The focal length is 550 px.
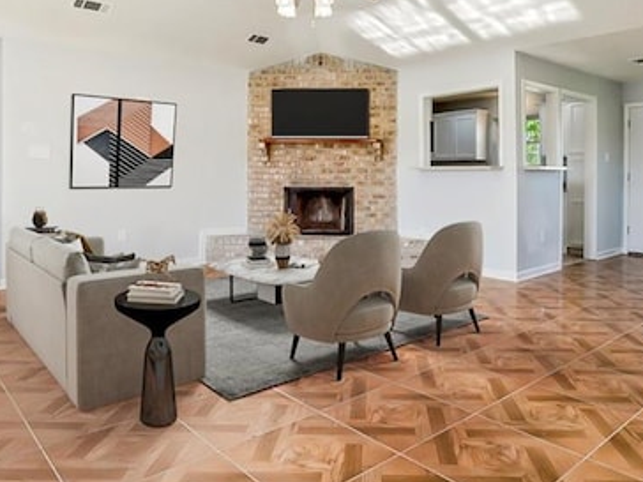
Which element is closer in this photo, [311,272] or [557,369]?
[557,369]

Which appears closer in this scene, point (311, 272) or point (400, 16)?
point (311, 272)

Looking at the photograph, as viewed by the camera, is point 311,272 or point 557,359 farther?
point 311,272

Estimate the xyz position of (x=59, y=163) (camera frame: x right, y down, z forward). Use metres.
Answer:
(-2.67, -0.82, 5.79)

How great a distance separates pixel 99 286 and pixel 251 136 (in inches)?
179

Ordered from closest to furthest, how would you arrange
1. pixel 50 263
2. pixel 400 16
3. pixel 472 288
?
pixel 50 263 → pixel 472 288 → pixel 400 16

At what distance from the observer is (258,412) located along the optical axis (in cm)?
275

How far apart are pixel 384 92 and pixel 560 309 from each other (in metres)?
3.48

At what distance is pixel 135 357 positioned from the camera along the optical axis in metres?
2.92

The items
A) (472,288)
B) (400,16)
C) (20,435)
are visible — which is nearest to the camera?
(20,435)

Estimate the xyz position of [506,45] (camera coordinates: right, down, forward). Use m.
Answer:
(1.92, -2.04, 5.44)

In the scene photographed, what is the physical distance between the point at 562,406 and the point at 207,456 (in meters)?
1.67

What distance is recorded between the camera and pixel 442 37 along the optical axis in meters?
5.56

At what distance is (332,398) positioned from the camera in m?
2.90

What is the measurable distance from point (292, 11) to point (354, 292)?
183 cm

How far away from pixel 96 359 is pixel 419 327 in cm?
222

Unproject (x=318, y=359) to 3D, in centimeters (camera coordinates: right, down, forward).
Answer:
(-1, 71, 344)

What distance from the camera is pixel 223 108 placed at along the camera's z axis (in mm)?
6824

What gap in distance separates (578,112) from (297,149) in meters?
4.07

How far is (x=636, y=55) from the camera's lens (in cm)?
568

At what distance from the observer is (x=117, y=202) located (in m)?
6.22

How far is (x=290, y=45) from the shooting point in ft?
21.0

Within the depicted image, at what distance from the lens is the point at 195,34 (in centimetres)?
583
